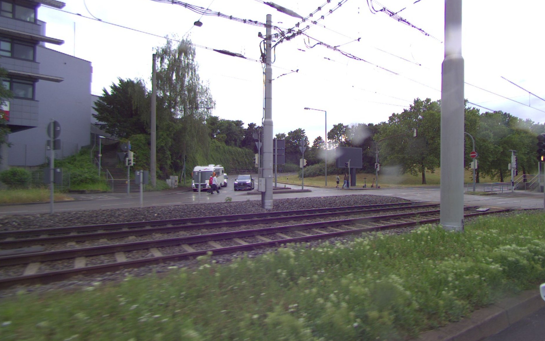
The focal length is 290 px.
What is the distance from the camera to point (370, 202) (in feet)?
51.0

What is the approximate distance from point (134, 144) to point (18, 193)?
15542 millimetres

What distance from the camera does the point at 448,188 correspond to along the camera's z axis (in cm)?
642

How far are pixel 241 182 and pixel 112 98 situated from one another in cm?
2043

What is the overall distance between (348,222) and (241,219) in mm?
3450

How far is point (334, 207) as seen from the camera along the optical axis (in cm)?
1371

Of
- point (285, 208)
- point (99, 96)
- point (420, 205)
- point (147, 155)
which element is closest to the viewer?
point (285, 208)

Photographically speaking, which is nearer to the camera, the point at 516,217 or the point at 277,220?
the point at 516,217

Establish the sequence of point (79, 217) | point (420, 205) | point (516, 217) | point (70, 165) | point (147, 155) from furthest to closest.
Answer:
1. point (147, 155)
2. point (70, 165)
3. point (420, 205)
4. point (79, 217)
5. point (516, 217)

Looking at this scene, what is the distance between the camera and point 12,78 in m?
26.9

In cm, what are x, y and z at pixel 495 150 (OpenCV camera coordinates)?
(4543, -399, 5819)

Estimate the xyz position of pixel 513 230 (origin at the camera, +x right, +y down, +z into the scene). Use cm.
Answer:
(469, 112, 554)

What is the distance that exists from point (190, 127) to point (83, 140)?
1765cm

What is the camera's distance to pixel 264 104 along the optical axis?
13.5 metres

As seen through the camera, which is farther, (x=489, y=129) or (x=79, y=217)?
(x=489, y=129)

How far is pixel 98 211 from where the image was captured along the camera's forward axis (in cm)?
956

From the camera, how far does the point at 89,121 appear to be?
42109mm

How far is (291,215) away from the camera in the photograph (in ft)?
34.7

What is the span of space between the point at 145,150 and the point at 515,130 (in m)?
80.3

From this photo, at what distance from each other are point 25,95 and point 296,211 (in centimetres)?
2986

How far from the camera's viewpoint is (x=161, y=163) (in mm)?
33548

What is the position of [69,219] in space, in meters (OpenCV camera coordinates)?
(-6.17, 1.44, 8.78)

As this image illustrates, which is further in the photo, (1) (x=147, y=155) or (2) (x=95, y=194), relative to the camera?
(1) (x=147, y=155)
